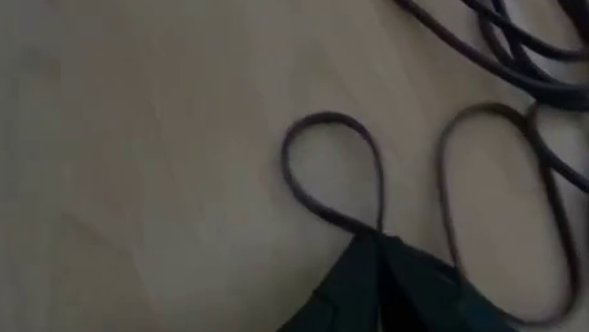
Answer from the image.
> How far does pixel (108, 215) lie from the point of view of this shot in cm?
roughly 10.4 cm
> How far does pixel (395, 100) lie from the point of view of this shot in cm?
roughly 11.1 cm
> How far does pixel (587, 73) lie from the point of view of this shot in cm?
roughly 11.3 cm
> How far does pixel (519, 237) lie from the point of view of this shot in cm?
roughly 10.2 cm
> How far does pixel (359, 239) lie from the point of view of this shot in cm?
roughly 10.1 cm
> How far does pixel (386, 38) lie from the point of view of this shot in cm?
roughly 11.6 cm
